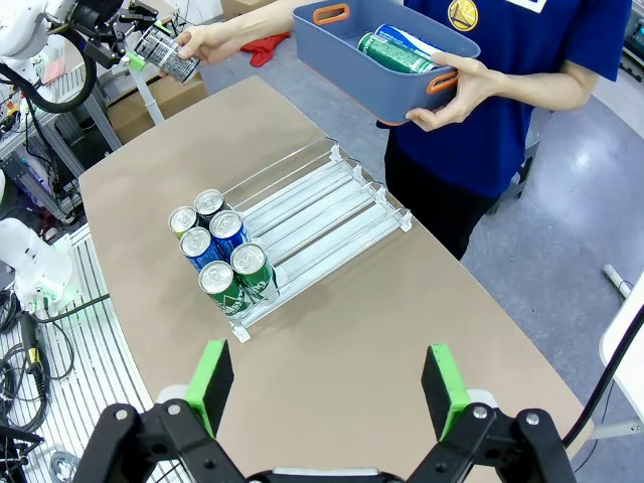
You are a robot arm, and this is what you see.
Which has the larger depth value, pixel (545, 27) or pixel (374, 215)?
pixel (374, 215)
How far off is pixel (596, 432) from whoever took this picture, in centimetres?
70.3
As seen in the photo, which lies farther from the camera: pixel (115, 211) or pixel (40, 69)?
pixel (40, 69)
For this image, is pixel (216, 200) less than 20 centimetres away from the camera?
Nope
